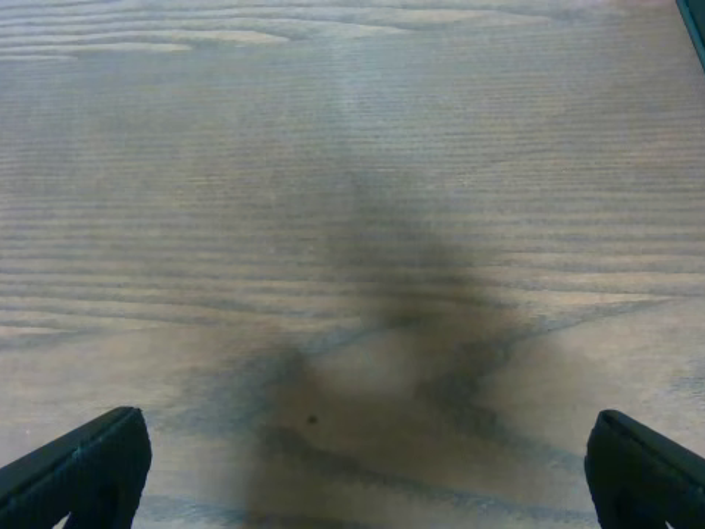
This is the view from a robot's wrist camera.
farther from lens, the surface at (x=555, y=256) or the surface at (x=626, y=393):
the surface at (x=555, y=256)
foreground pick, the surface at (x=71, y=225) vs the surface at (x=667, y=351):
the surface at (x=667, y=351)
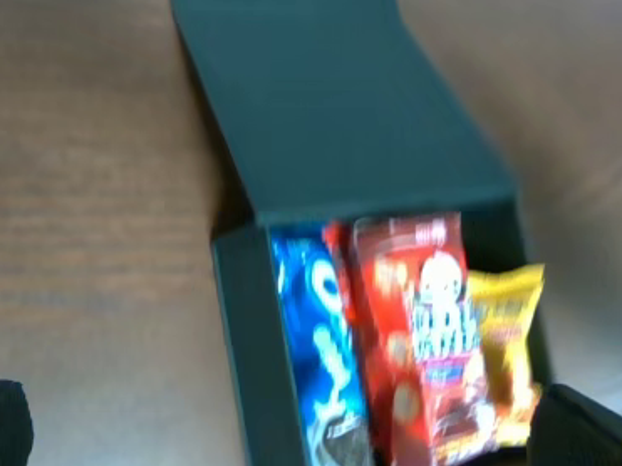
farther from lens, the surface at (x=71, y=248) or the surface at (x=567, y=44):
the surface at (x=567, y=44)
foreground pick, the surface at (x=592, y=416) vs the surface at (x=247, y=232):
the surface at (x=592, y=416)
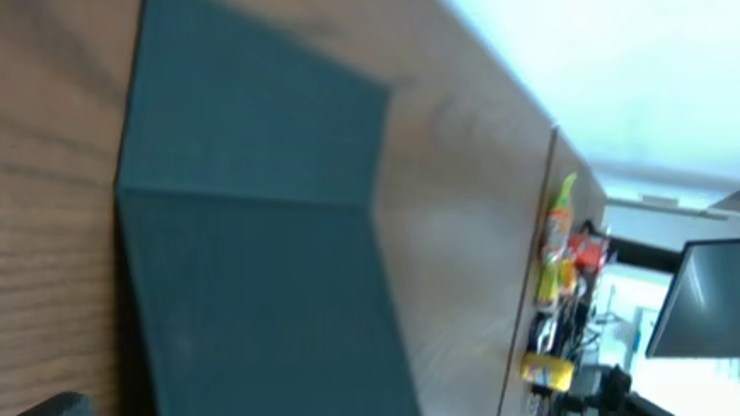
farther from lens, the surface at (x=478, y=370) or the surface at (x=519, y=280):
the surface at (x=519, y=280)
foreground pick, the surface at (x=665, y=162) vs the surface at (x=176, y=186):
the surface at (x=176, y=186)
